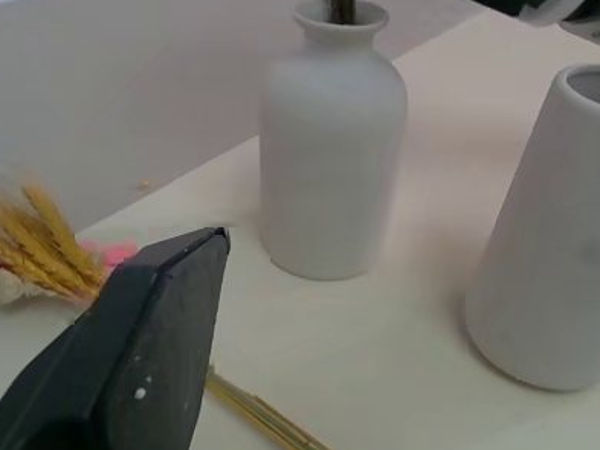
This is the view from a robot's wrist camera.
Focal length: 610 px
Q1. How far does the bottle-shaped vase at <330, 144> lie from the point of view of this shot? Use centimetres. Answer in JSON.
A1. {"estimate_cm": 27.9}

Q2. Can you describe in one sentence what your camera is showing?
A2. Two white vases stand on a pale surface, with a bundle of dried wheat-like stalks lying behind a dark gripper finger in the foreground.

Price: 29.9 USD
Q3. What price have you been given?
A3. 29.9 USD

Q4. Give me the range from the camera to the spot at pixel <338, 238>. Use centimetres. Answer in JSON.
A4. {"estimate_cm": 31.0}

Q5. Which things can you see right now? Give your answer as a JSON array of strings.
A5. ["white vase with a narrow neck", "white tapered vase", "dried wheat-like stalks", "small pink item", "dark gripper finger", "pale surface"]

